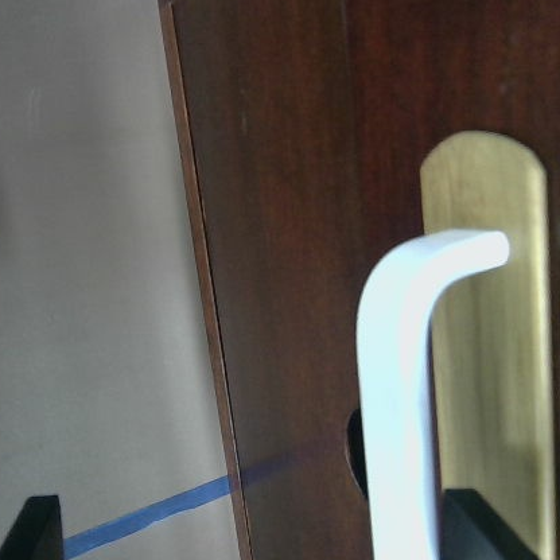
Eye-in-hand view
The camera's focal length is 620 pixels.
> How should I move, left or right, to get my gripper in line with the white handle @ column 397, row 400?
right
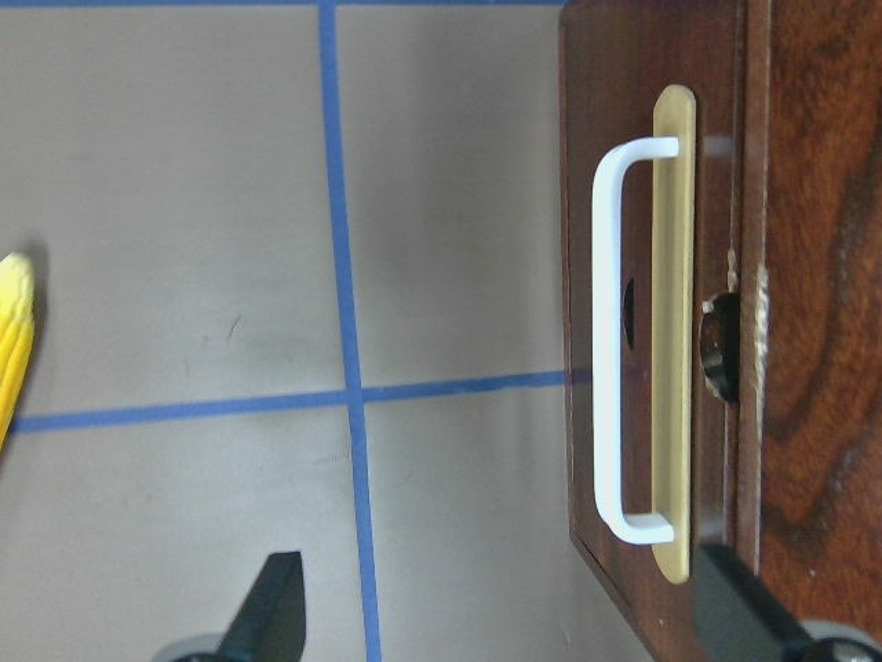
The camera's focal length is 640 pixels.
> How should I move, left or right, to get my gripper in line with the drawer @ column 613, row 83?
right
